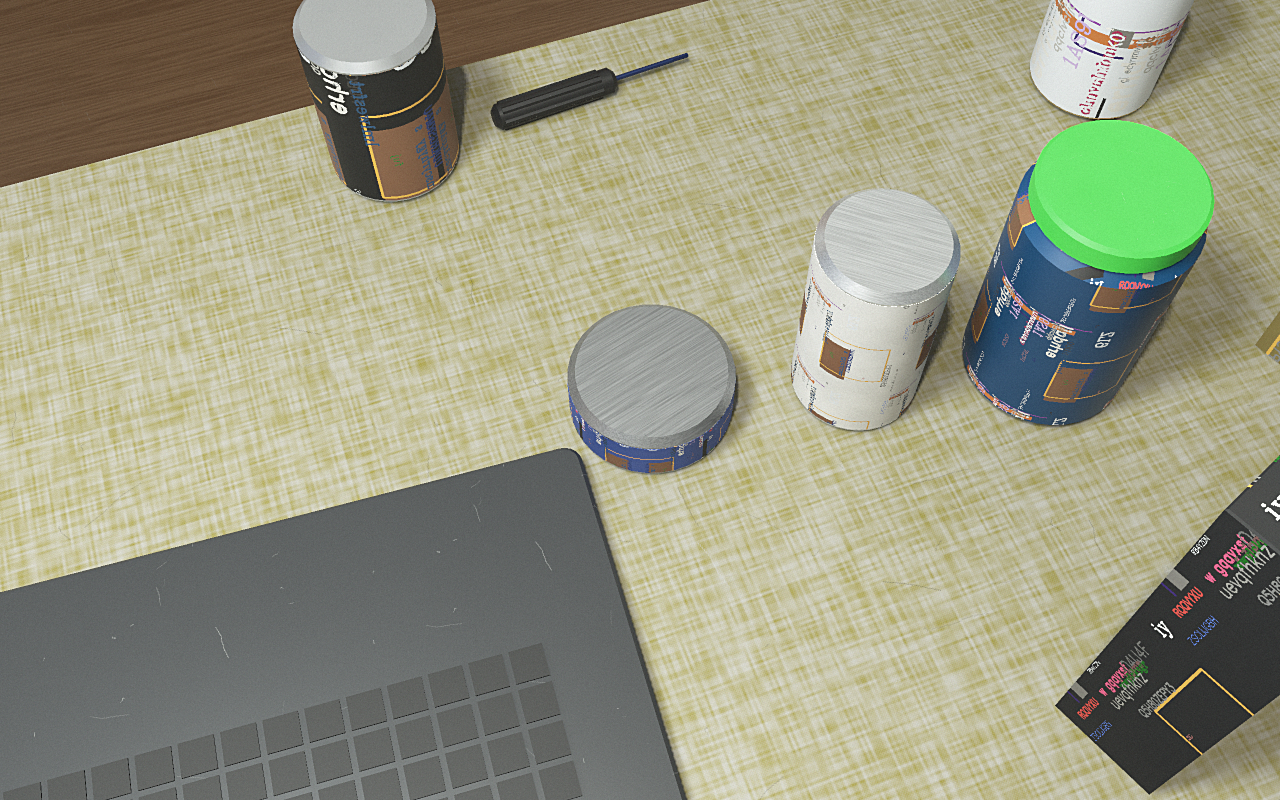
distance from camera to the jar at 1085,269?
584 millimeters.
distance from camera to the spot at pixel 195,675?
616 millimeters.
distance from camera to the screwdriver at 562,95?
791 millimeters.
